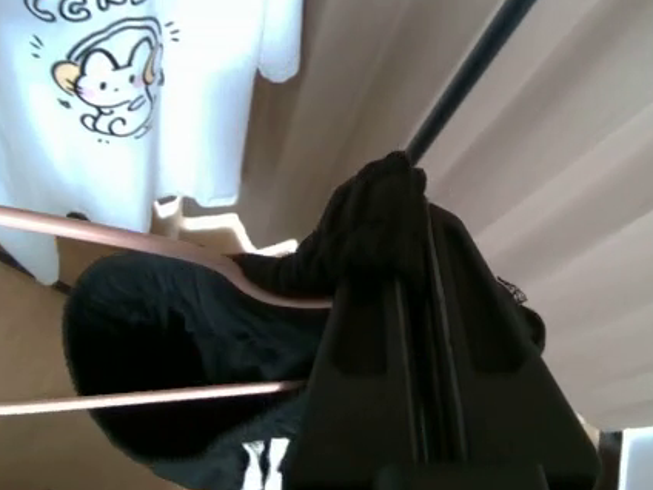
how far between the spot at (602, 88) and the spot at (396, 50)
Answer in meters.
0.312

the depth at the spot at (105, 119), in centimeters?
66.2

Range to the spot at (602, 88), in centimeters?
63.4

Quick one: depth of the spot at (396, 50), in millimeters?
775

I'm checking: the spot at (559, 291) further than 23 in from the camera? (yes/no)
Yes

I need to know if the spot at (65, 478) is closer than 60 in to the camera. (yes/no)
Yes

